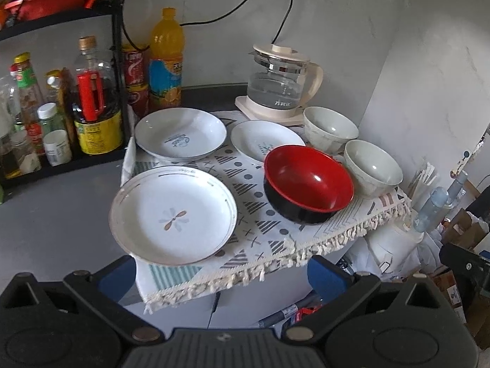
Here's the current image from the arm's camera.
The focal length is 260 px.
Judging by the image, which way, down or up, should the red-rimmed bowl at [308, 186] go to reach the patterned cloth at [265, 243]? Down
In the robot's view, is the white plate at [173, 216] narrower than 50cm? Yes
To bring the white plate at [173, 216] to the patterned cloth at [265, 243], should the robot move it toward the left or the right side of the image? Right
In image coordinates, is the patterned cloth at [265, 243] located right or left of the white bowl at [373, 179]? Left
Moving the red-rimmed bowl at [308, 186] horizontally to reach the white plate at [173, 216]: right or left? Left
